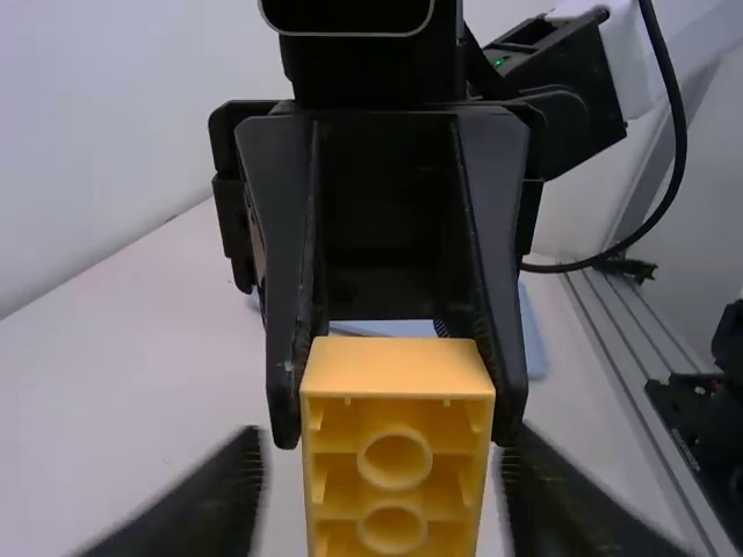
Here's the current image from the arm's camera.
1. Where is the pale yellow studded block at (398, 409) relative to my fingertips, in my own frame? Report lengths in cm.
Right 0.2 centimeters, up 1.9 centimeters, back 1.0 centimeters.
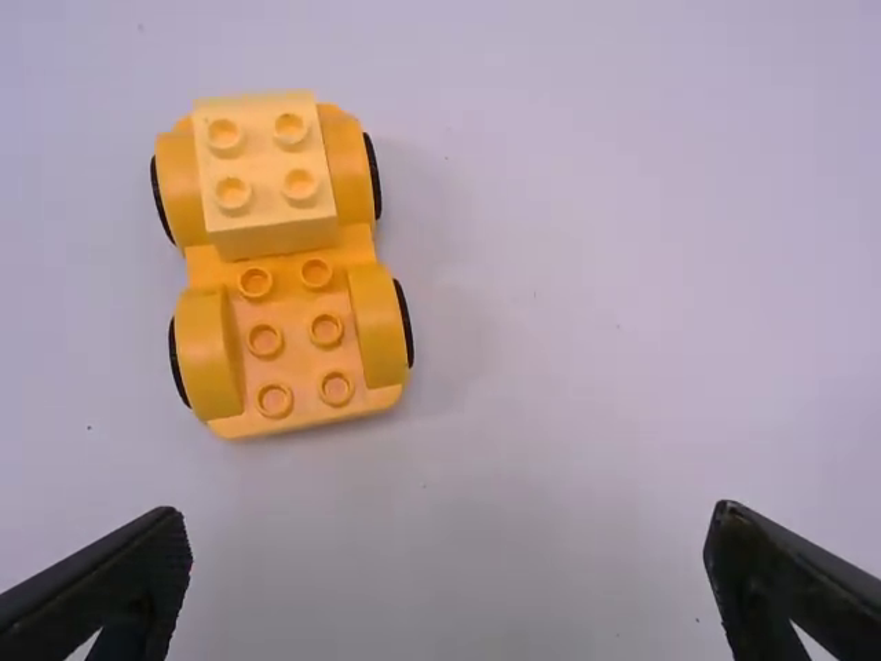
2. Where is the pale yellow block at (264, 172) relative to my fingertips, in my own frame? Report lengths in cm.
Left 4.6 centimeters, up 5.1 centimeters, forward 7.1 centimeters.
